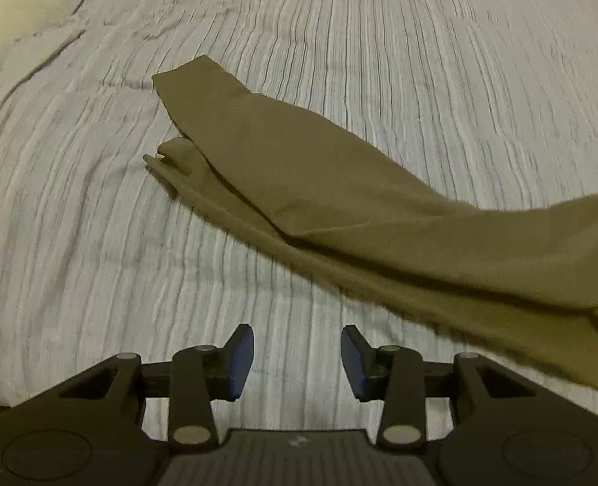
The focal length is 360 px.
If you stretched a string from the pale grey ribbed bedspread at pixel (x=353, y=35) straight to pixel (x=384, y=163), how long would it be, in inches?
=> approx. 11.0 inches
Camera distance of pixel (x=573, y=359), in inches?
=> approx. 10.7 inches
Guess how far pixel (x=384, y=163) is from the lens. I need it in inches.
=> approx. 14.7 inches
